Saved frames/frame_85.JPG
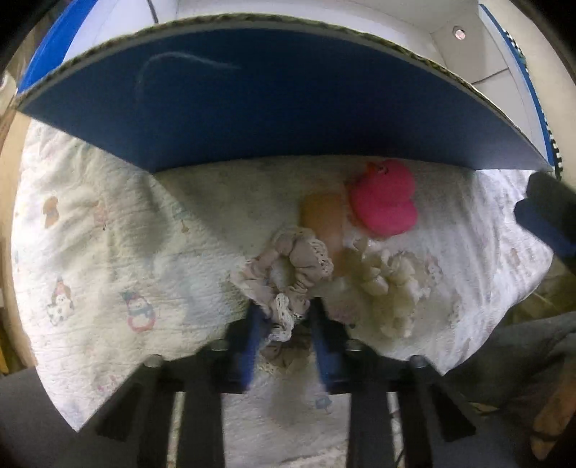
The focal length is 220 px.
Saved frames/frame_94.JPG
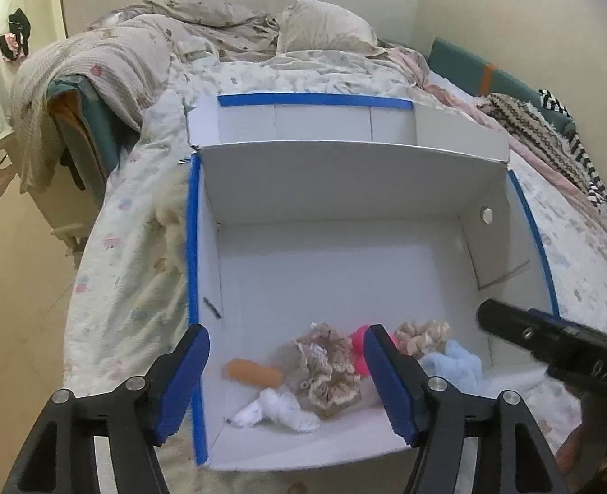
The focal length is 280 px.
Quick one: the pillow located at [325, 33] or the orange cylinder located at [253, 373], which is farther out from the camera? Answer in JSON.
{"result": "pillow"}
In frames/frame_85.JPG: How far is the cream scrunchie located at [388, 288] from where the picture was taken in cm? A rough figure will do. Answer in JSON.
{"result_cm": 10}
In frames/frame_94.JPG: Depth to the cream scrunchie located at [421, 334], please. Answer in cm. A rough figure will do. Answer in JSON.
{"result_cm": 26}
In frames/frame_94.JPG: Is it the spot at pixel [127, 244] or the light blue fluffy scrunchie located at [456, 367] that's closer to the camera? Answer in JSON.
{"result": "light blue fluffy scrunchie located at [456, 367]"}
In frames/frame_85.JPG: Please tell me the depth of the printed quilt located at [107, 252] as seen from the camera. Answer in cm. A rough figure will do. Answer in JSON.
{"result_cm": 11}
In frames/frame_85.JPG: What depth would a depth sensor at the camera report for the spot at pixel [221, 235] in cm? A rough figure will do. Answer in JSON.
{"result_cm": 12}
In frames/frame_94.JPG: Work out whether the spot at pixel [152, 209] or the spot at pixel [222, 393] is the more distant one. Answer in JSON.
{"result": "spot at pixel [152, 209]"}
